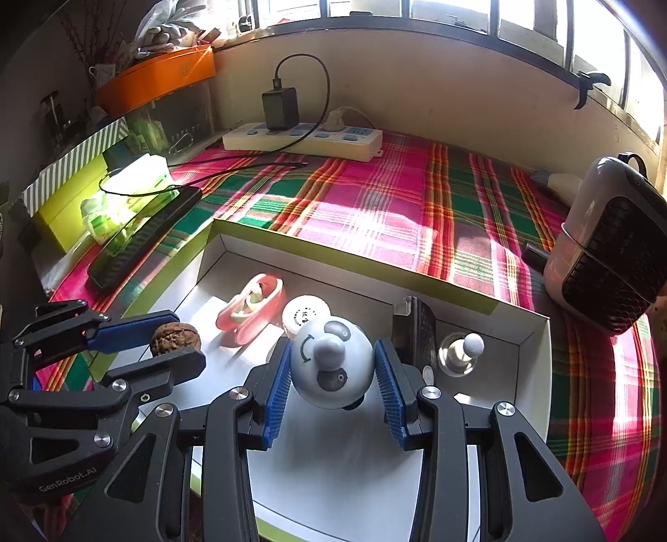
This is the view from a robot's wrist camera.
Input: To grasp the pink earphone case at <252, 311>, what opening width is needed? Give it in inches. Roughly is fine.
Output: 1 inch
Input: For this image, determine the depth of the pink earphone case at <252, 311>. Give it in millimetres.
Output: 147 millimetres
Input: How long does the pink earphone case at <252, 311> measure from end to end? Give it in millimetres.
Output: 45 millimetres
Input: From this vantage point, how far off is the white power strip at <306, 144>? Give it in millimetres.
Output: 316 millimetres
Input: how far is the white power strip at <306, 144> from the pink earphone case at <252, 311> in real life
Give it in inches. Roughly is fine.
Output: 10 inches
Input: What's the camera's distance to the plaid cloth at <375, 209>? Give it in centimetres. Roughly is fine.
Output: 23 centimetres
